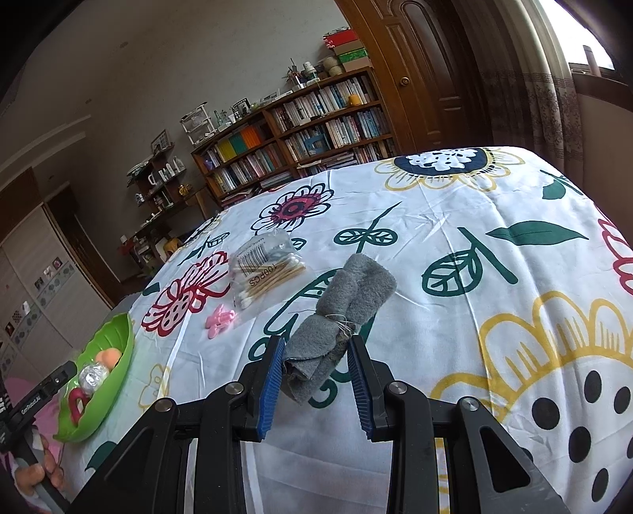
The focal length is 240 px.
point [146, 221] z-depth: 2.237 m
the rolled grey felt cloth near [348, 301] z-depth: 0.129 m
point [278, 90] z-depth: 1.441 m
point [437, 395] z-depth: 0.111 m
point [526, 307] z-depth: 0.117 m
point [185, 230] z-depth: 2.621 m
